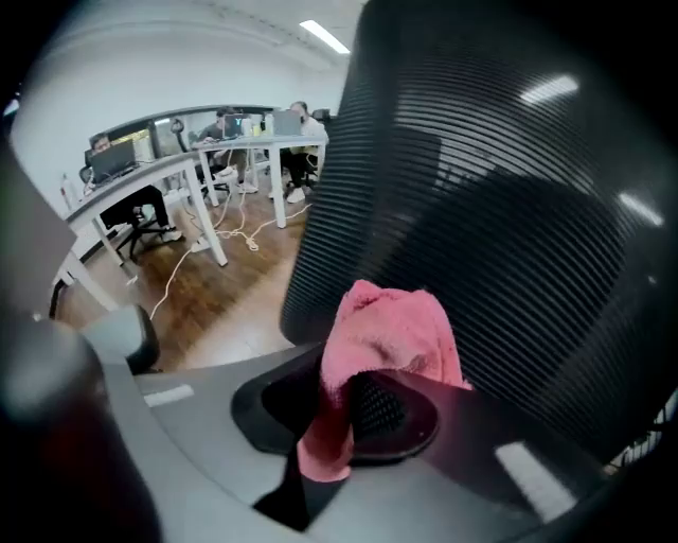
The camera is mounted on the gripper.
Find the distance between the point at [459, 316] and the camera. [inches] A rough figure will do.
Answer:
3 inches.
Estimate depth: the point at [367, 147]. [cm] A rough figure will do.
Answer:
8 centimeters.
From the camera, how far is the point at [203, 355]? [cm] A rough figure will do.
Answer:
59 centimeters.
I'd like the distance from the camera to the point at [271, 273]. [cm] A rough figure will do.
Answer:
100 centimeters.
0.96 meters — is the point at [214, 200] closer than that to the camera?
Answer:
No.
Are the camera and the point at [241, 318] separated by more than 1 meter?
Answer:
No.
